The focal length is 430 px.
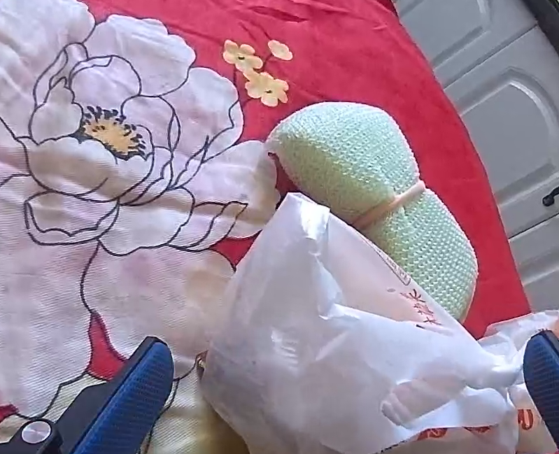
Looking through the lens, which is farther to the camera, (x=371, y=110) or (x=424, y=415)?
(x=371, y=110)

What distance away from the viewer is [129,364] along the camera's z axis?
0.326 ft

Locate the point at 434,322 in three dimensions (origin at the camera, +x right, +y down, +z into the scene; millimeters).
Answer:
(36, 23, 96)

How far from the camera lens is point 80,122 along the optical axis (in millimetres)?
139

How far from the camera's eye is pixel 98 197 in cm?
13.5

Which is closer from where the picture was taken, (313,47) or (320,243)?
(320,243)

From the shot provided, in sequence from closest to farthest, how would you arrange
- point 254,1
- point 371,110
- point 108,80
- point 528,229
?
1. point 108,80
2. point 371,110
3. point 254,1
4. point 528,229

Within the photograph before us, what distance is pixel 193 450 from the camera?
0.386 feet

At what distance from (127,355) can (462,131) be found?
13.33 inches

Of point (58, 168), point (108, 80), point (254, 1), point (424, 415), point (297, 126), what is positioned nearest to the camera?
point (424, 415)

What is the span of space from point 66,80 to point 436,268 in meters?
0.174

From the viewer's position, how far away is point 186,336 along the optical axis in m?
0.135

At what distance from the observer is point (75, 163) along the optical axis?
133mm

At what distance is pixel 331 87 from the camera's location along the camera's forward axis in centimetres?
25.9

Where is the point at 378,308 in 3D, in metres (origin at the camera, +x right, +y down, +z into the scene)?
(0.022, 0.018, 0.094)

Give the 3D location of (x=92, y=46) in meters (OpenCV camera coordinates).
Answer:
(-0.079, -0.073, 0.155)

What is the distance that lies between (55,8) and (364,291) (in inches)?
6.47

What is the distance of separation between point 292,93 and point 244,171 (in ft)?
0.240

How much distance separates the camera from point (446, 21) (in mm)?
936

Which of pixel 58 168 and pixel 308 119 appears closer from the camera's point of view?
pixel 58 168

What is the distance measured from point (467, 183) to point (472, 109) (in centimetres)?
62.3

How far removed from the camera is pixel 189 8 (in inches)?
8.16
